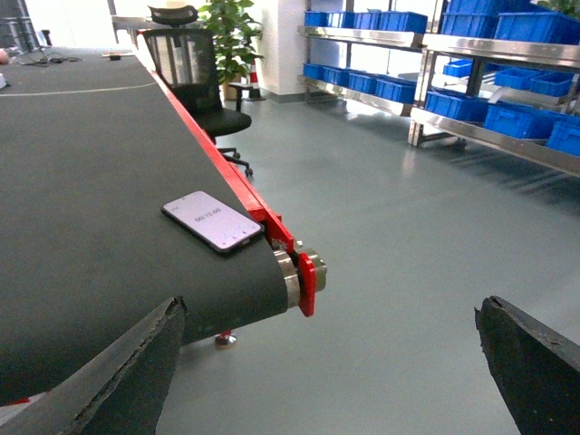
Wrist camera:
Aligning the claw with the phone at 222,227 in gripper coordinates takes 0.123 meters left and 0.198 meters down.
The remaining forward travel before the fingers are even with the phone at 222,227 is 0.379 meters.
